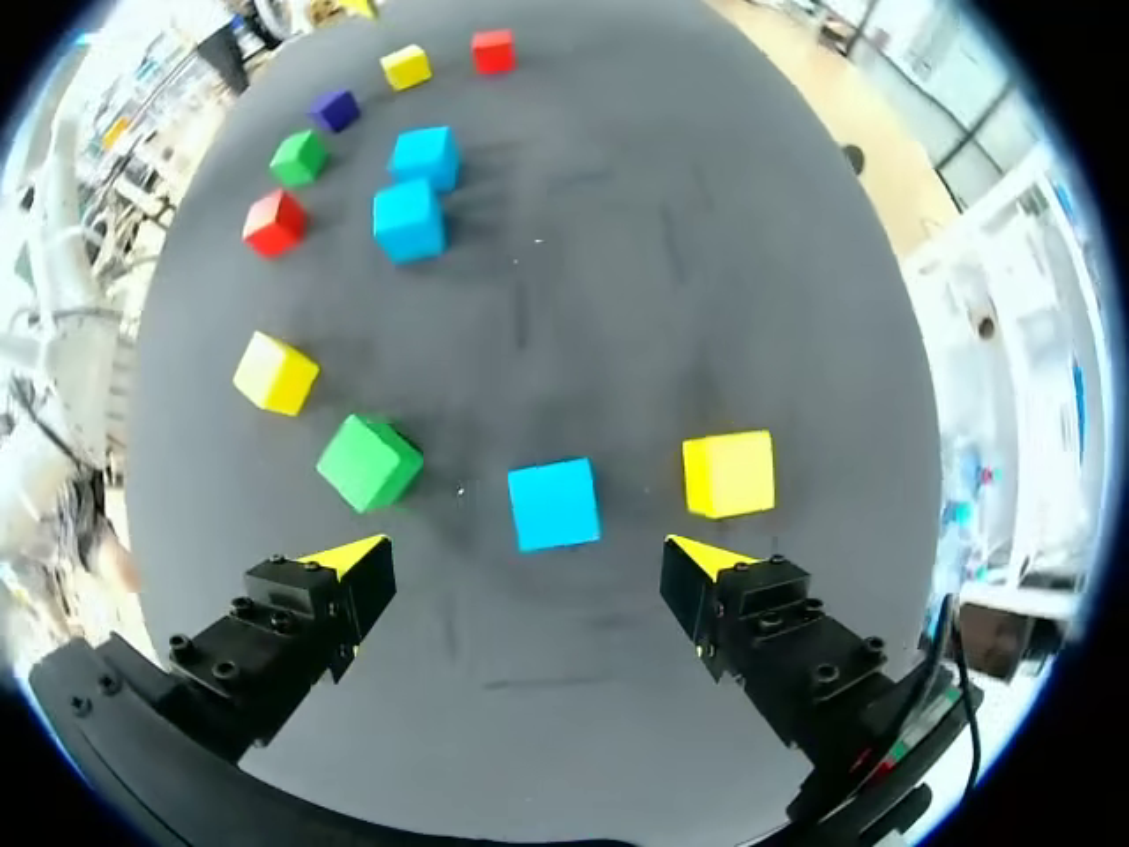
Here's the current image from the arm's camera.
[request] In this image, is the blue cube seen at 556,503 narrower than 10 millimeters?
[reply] no
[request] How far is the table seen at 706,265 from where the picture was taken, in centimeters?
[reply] around 17.4 centimeters
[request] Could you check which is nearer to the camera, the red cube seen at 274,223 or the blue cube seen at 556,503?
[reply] the blue cube
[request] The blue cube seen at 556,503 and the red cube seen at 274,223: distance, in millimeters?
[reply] around 221 millimeters
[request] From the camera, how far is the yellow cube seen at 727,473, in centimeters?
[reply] around 13.0 centimeters
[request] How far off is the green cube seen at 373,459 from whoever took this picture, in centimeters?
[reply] around 13.5 centimeters
